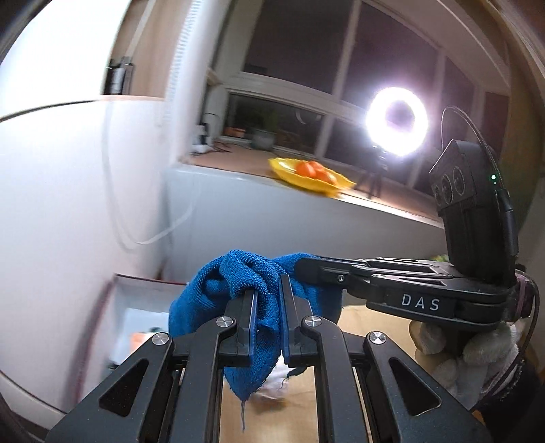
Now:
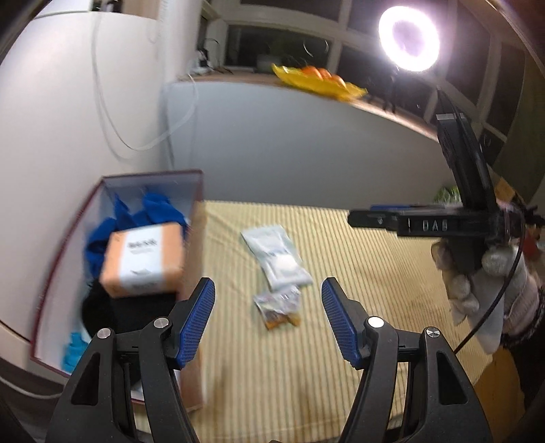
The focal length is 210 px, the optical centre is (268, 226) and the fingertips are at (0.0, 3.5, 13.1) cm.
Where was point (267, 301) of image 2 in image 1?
[262, 390]
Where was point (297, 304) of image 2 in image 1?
[285, 391]
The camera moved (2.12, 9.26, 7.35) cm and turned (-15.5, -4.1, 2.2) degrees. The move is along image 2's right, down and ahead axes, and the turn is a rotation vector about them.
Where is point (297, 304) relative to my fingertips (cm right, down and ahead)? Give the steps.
Same point in image 1: (285, 391)
Lens distortion: too large to triangulate
Estimated depth ≈ 26.1 cm
Right of the camera ≈ 3.9 cm
Down from the camera ≈ 10.3 cm
From the fingertips = (right, down, depth) − fingertips = (3.9, 10.3, 26.1) − (0.0, 3.5, 13.1) = (3.9, 6.8, 13.0) cm
If I closed now, would that point be between the fingertips? no
